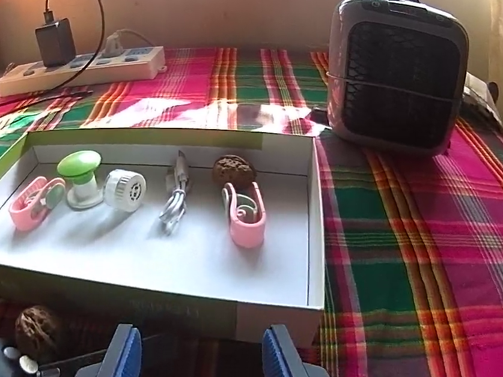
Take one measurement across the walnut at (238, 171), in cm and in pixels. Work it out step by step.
True size ≈ 3.0 cm
Opposite edges: (211, 171), (255, 171)
Size in pixels = 255 - 211 = 44 px
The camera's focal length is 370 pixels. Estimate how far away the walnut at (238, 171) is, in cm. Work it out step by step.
Distance = focal length × true size / size in pixels = 370 × 3.0 / 44 = 25.2 cm
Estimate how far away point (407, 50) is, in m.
0.220
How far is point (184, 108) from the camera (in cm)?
36.2
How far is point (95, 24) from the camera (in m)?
0.535
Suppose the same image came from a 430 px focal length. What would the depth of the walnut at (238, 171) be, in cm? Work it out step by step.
Distance = focal length × true size / size in pixels = 430 × 3.0 / 44 = 29.3 cm
